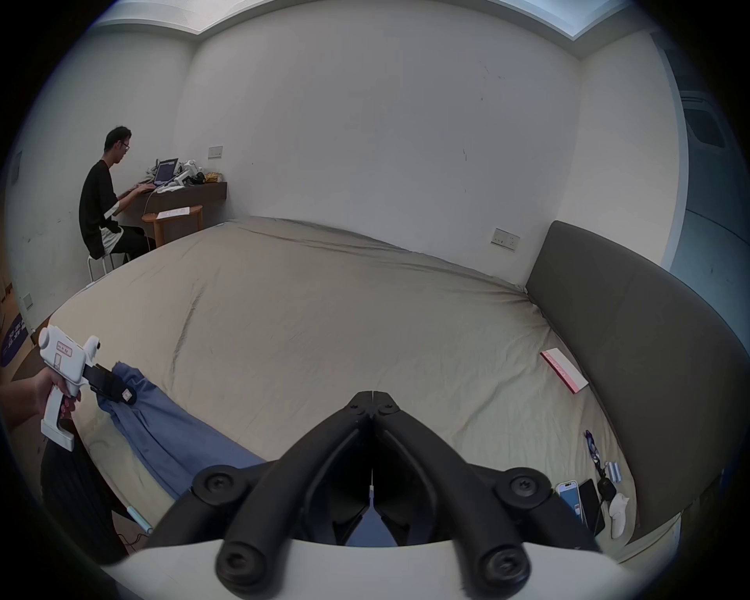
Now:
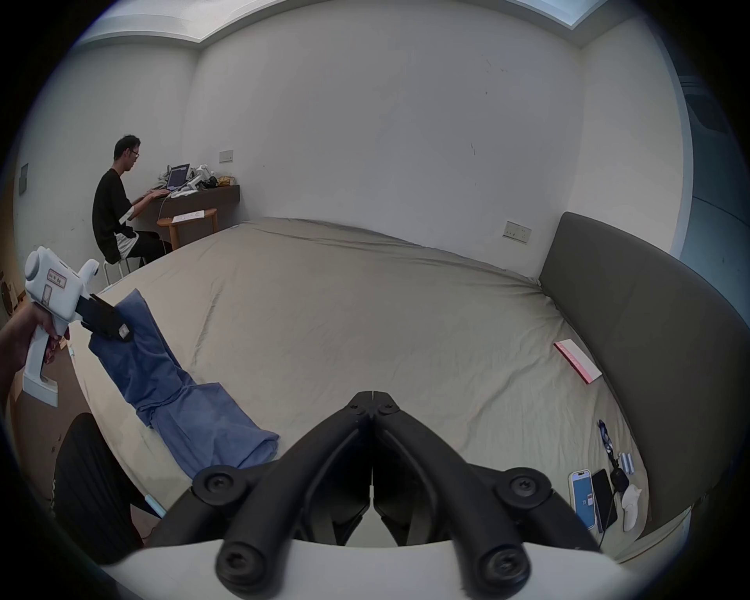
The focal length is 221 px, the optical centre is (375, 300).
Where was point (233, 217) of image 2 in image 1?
[219, 215]
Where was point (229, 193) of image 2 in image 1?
[216, 190]
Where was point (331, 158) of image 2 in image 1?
[320, 159]
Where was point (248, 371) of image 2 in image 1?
[227, 379]
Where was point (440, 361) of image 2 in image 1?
[426, 371]
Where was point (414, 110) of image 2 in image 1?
[407, 113]
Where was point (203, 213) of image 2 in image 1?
[188, 210]
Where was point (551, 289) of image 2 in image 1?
[538, 297]
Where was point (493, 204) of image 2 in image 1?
[482, 210]
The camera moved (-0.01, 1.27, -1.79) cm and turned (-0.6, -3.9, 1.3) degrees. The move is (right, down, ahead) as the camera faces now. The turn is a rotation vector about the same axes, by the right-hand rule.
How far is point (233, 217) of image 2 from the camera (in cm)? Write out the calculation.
In image 1: (219, 215)
Lens distortion: too large to triangulate
Depth by eye ≈ 155.0 cm
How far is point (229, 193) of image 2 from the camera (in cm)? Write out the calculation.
In image 1: (216, 190)
Lens distortion: too large to triangulate
Depth by eye ≈ 133.7 cm
